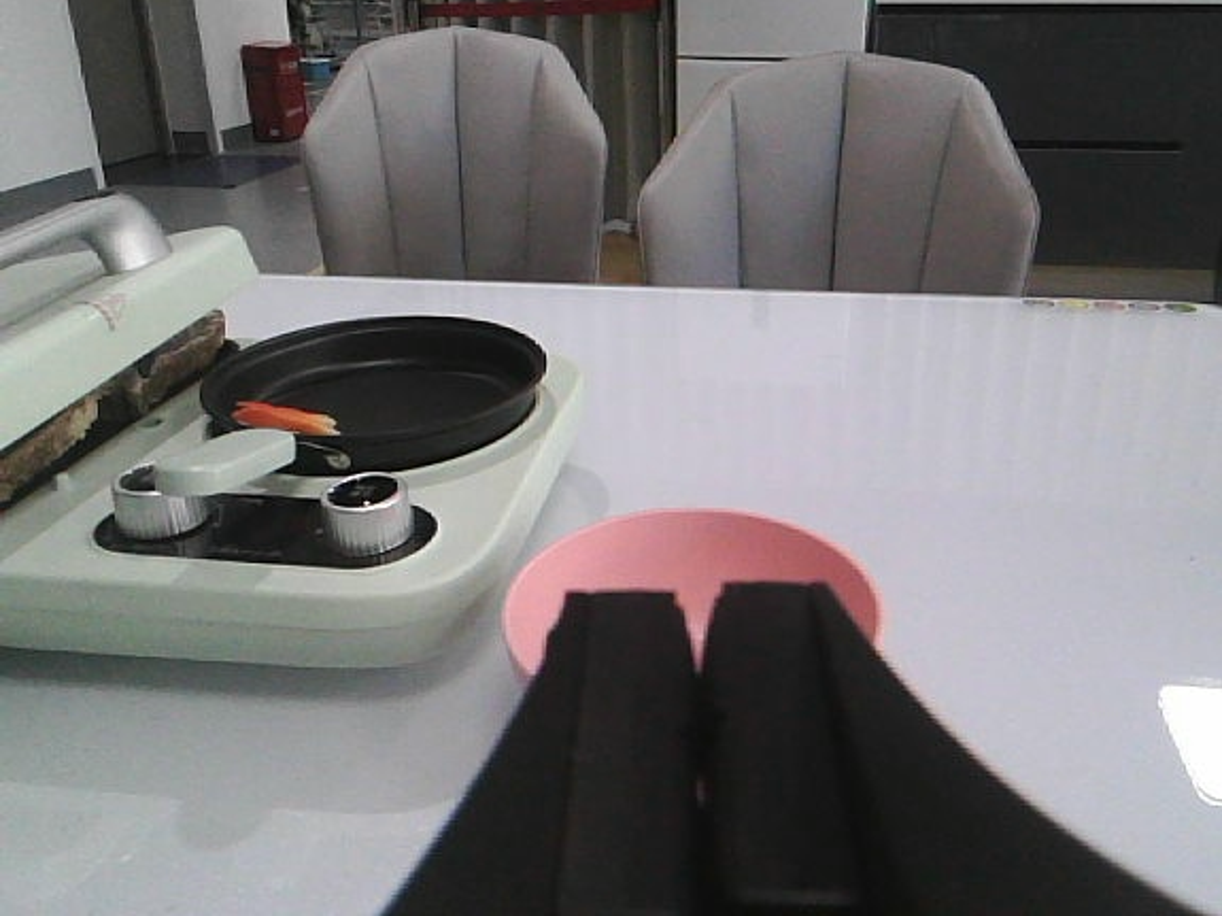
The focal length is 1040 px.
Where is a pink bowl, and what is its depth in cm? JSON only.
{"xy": [687, 553], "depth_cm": 42.2}
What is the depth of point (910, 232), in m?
1.288
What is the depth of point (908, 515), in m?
0.540
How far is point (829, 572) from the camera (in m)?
0.389
